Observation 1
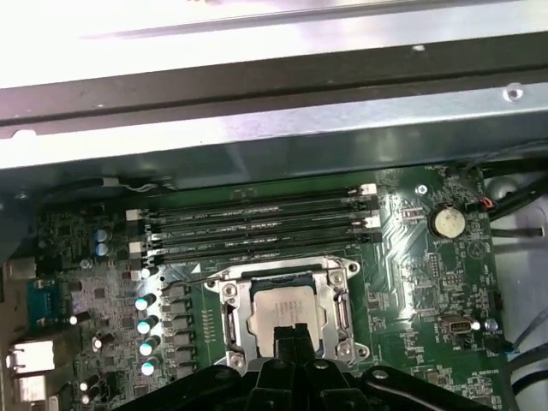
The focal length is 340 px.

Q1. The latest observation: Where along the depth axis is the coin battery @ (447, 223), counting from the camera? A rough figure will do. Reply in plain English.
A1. The distance from the camera to the coin battery @ (447, 223) is 22 cm.

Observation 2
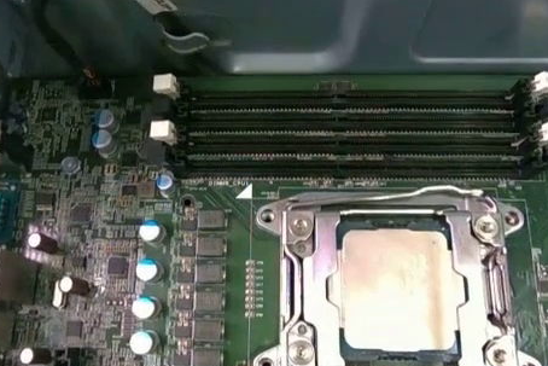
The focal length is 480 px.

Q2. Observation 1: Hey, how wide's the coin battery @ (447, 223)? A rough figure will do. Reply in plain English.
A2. The coin battery @ (447, 223) is approximately 2 cm in width.

